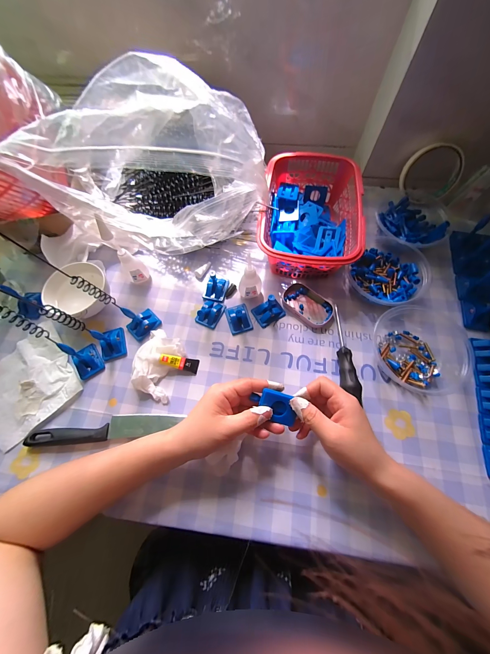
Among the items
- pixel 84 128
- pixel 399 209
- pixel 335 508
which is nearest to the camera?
pixel 335 508

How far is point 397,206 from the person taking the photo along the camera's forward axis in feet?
1.34

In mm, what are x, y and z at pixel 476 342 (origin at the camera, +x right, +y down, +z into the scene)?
(332, 22, 344)

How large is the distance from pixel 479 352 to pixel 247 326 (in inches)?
12.83

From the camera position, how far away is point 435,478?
0.28 metres

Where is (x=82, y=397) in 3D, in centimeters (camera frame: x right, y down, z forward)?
(-22.6, 9.8, 33.3)

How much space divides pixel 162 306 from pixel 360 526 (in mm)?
383

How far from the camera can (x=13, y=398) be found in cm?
33.3

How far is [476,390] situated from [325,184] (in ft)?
1.29

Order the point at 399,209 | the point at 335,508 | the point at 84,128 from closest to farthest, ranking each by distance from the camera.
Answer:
1. the point at 335,508
2. the point at 84,128
3. the point at 399,209

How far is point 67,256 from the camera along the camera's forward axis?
1.303ft

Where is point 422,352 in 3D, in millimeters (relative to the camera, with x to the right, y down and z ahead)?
(247, 36, 334)

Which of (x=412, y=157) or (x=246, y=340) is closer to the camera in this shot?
(x=246, y=340)

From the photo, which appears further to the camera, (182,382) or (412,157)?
(412,157)

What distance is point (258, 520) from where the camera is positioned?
0.897 feet

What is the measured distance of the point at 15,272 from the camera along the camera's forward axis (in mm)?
409

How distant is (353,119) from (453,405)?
0.53 m

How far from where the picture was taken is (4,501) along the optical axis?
23.2 cm

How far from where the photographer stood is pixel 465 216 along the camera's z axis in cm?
43.6

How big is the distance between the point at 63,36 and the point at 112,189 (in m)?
0.39

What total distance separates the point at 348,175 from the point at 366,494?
45.6cm

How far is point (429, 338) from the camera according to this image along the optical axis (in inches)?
13.69
